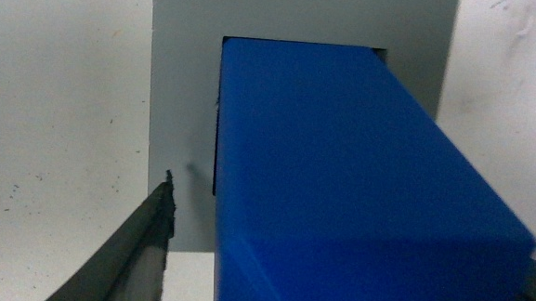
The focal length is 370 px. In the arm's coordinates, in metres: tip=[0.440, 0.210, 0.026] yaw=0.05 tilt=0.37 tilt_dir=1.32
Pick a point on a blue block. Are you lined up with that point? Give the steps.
Blue block: pixel (355, 216)
Spot straight below the gripper: (268, 185)
Offset right in the image ≈ 0.005 m
Offset up in the image ≈ 0.014 m (measured in the arm's xy plane; from this camera angle, the point appears below the landing spot)
Image right, in the arm's axes = (cos(yaw), sin(yaw)) = (cos(0.05), sin(0.05)) = (0.999, 0.050)
Image up, in the arm's axes = (-sin(yaw), cos(yaw)) = (-0.050, 0.999)
Move = offset right * image right + offset up * image up = 0.005 * (0.999, 0.050) + 0.014 * (-0.050, 0.999) = (0.004, 0.014) m
New position = tip + move = (0.440, 0.210) + (0.004, 0.014) = (0.444, 0.224) m
Length of the move = sqrt(0.004^2 + 0.014^2) = 0.015 m
Lined up (within 0.02 m)? 0.015 < 0.02, so yes
